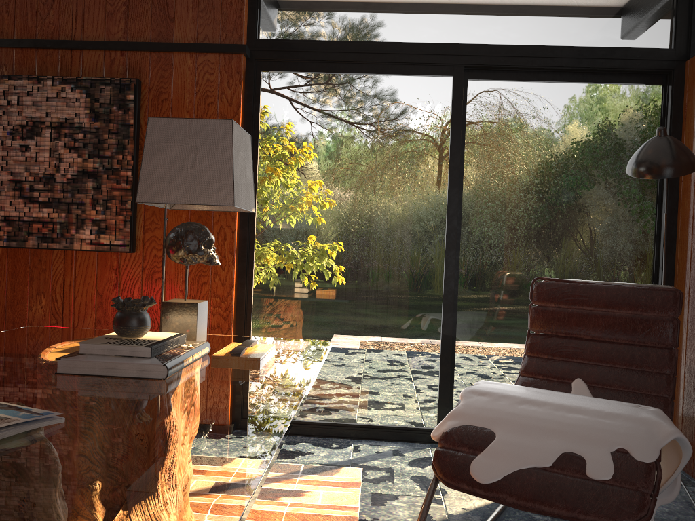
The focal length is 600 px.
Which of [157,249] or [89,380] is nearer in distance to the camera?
[89,380]

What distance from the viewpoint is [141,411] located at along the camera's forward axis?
1.20m

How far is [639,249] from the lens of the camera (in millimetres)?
3055

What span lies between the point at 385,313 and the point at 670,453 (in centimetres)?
159

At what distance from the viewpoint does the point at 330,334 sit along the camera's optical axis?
310 cm

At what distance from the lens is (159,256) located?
306 centimetres

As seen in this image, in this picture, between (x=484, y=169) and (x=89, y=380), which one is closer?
(x=89, y=380)

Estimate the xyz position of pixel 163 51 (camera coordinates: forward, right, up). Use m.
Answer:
(3.04, -0.93, 1.05)

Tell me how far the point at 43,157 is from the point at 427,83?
1962 mm

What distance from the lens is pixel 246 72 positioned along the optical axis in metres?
3.08

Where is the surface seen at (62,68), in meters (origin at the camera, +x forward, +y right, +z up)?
(3.07, -1.45, 0.98)

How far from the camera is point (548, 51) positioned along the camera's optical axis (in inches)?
118

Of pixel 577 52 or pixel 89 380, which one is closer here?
pixel 89 380

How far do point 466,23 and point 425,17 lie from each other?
21cm

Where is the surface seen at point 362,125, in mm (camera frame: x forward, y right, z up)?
(3073, 75, 688)

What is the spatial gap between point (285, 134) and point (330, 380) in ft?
4.22

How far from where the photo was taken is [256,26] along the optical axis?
3082 mm

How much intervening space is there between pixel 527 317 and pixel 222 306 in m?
1.56

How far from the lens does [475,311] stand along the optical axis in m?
3.10

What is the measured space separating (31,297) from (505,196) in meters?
2.49

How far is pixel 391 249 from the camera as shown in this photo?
3.08 meters
